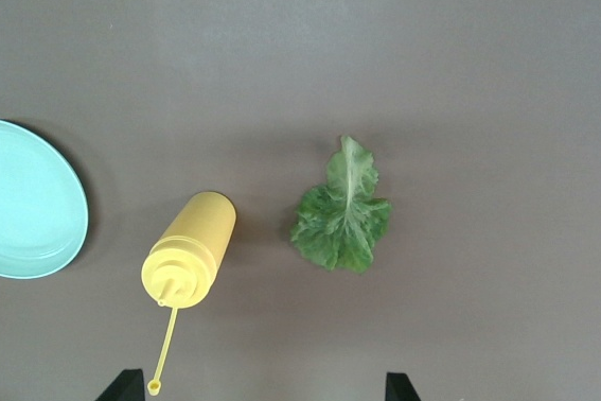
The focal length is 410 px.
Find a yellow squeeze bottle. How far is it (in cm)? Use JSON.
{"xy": [181, 264], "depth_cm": 35.3}
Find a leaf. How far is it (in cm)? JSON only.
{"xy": [337, 230], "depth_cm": 50.5}
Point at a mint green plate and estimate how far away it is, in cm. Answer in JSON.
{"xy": [21, 211], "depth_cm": 50.4}
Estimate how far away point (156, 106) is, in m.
0.463
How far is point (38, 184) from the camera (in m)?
0.490
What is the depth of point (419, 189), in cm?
50.2
